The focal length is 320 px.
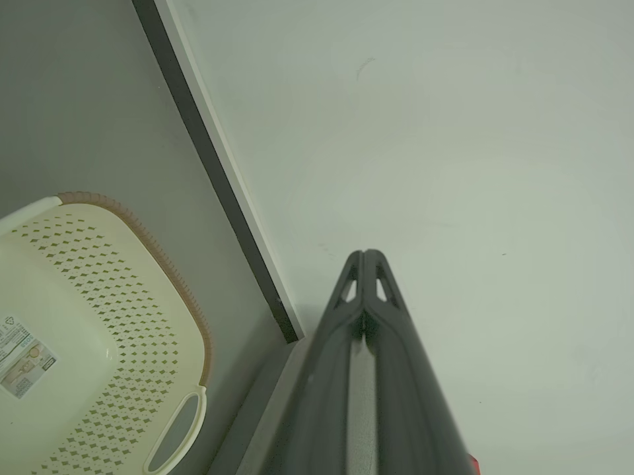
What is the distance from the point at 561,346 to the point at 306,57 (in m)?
0.59

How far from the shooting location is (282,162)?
1.745ft

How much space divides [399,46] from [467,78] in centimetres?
9.2

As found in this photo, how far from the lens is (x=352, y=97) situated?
1.446 feet

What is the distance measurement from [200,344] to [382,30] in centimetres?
43.4

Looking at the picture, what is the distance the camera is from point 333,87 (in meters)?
0.45

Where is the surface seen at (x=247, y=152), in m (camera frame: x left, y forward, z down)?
(0.111, 0.550, -0.139)

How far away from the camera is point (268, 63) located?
18.47 inches

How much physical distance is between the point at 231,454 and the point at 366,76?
0.61m

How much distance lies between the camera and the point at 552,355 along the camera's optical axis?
0.48 metres

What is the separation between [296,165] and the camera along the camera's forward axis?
1.720 feet

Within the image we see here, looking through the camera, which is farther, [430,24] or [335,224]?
[335,224]

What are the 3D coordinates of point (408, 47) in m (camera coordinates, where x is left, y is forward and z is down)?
(-0.112, 0.386, -0.232)

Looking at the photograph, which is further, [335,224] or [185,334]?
[335,224]

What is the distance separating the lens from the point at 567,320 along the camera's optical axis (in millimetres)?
445

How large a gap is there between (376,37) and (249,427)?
0.62m

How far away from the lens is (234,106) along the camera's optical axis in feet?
1.71

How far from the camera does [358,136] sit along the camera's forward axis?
18.14 inches

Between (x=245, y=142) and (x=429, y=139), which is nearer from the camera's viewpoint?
(x=429, y=139)

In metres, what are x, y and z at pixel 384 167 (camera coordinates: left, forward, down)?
(-0.098, 0.463, -0.101)
